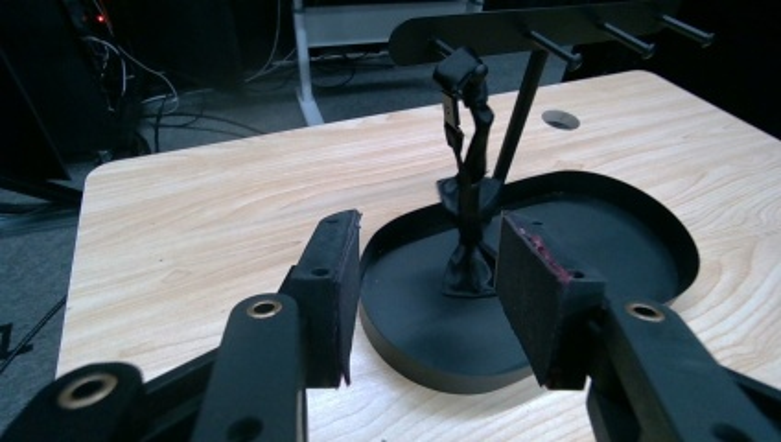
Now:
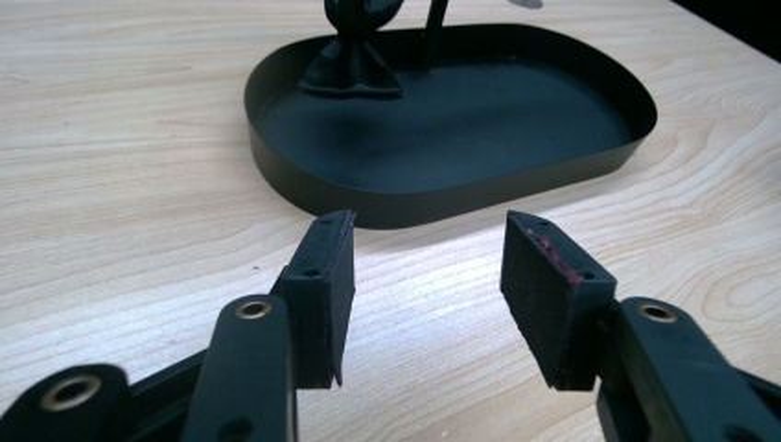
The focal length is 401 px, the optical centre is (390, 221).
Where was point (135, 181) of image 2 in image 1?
hidden
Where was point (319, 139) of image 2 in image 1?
[412, 305]
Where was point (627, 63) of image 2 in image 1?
[664, 181]
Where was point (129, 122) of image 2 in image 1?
hidden
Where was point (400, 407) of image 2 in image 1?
out of view
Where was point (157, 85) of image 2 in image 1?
[279, 263]
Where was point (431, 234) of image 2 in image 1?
[515, 395]
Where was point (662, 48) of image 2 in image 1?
[696, 158]
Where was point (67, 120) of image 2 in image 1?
[222, 308]
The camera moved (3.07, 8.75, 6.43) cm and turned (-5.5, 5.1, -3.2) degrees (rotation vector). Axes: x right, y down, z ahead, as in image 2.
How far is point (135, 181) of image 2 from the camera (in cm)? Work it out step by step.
Match in image 1: hidden, so can't triangulate
Depth ≈ 21.1 cm
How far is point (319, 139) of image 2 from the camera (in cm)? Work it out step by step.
Match in image 1: (412, 305)
Lens distortion: small
With the camera's turn undone = (412, 305) rotated by (5.5, -5.1, 3.2) degrees = (373, 266)
Parallax in y = 266 - 139 = 127 px
Pixels from centre = 266 - 221 = 45 px
Depth = (focal length * move down - pixels from centre * move ahead) / parallax = (401 * 8.75 - 45 * 6.43) / 127 = (3508.75 - 289.35) / 127 = 3219.4 / 127 = 25.3 cm
